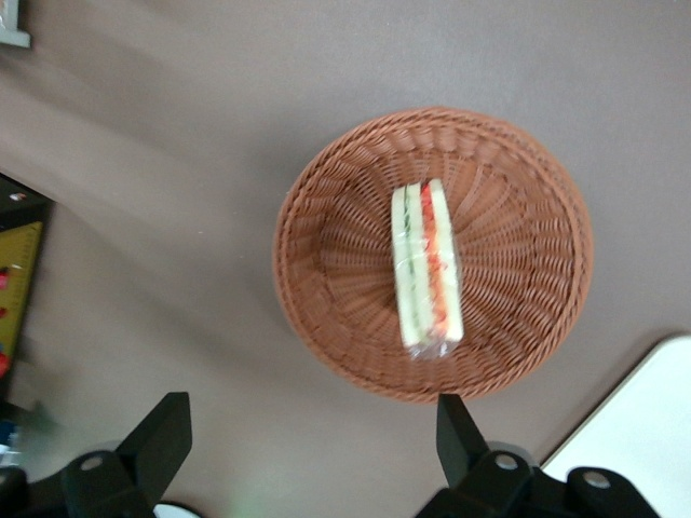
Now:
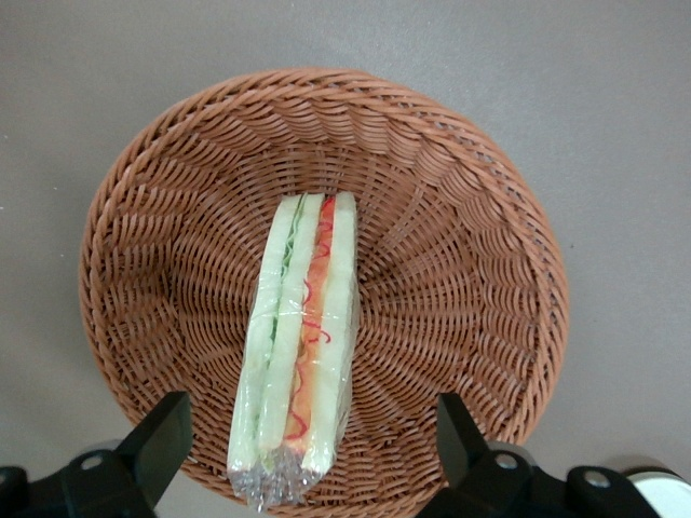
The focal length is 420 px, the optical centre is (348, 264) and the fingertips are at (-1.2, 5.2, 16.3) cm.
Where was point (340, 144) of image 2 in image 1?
[424, 149]
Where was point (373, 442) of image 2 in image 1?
[472, 347]
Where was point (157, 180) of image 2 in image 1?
[315, 194]
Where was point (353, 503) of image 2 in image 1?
[467, 385]
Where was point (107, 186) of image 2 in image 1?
[289, 202]
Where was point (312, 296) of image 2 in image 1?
[430, 244]
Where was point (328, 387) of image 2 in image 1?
[452, 293]
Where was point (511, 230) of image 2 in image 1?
[545, 184]
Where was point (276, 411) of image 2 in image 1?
[425, 310]
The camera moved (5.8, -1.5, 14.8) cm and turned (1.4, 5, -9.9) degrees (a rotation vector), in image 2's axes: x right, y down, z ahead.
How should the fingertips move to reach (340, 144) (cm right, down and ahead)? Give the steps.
In image 1: (424, 149)
Lens distortion: small
With the camera's turn undone = (424, 149) rotated by (-1.4, -5, 9.9) degrees = (404, 173)
Disparity in x = 404 - 340 = 64 px
Pixels from centre = 404 - 348 = 56 px
Depth = (focal length * move right - pixels from centre * move ahead) / disparity = (420 * 5.8 - 56 * 14.8) / 64 = (2436 - 828.8) / 64 = 1607.2 / 64 = 25.1 cm
Right of the camera = (x - centre x) * depth / focal length = (340 - 348) * 25.1 / 420 = -0.5 cm
Down from the camera = (y - centre y) * depth / focal length = (144 - 264) * 25.1 / 420 = -7.2 cm
From the fingertips = (right, down, depth) - fingertips = (-0.5, -7.2, 25.1) - (-1.2, 5.2, 16.3) = (0.7, -12.4, 8.8) cm
Would closing now pinch that exact spot? no
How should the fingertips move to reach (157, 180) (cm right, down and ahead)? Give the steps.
In image 1: (315, 194)
Lens distortion: small
With the camera's turn undone = (315, 194) rotated by (-1.4, -5, 9.9) degrees = (290, 196)
Disparity in x = 290 - 157 = 133 px
Pixels from centre = 290 - 348 = -58 px
Depth = (focal length * move right - pixels from centre * move ahead) / disparity = (420 * 5.8 - (-58) * 14.8) / 133 = (2436 - (-858.4)) / 133 = 3294.4 / 133 = 24.8 cm
Right of the camera = (x - centre x) * depth / focal length = (157 - 348) * 24.8 / 420 = -11.3 cm
Down from the camera = (y - centre y) * depth / focal length = (180 - 264) * 24.8 / 420 = -5.0 cm
From the fingertips = (right, down, depth) - fingertips = (-11.3, -5.0, 24.8) - (-1.2, 5.2, 16.3) = (-10.1, -10.2, 8.5) cm
Would closing now pinch that exact spot? no
